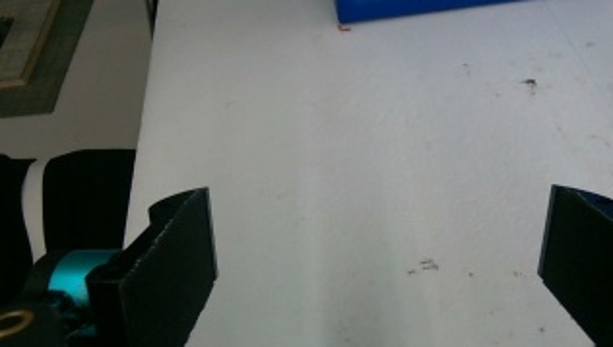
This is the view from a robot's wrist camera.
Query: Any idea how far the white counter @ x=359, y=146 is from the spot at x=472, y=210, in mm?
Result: 75 millimeters
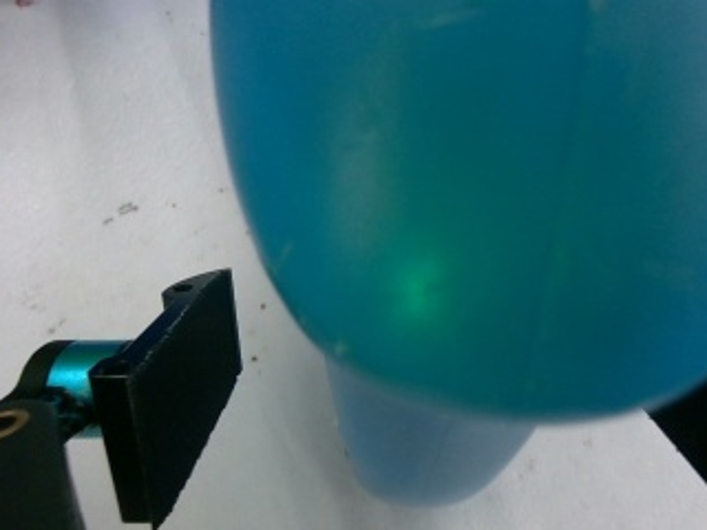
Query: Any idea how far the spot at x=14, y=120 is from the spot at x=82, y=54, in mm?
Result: 55 millimeters
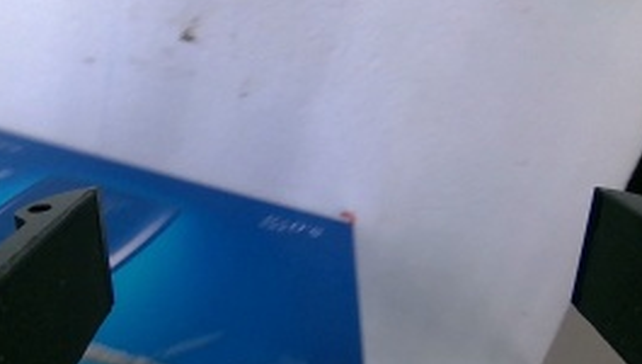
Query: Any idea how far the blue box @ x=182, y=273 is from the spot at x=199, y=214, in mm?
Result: 59 millimeters
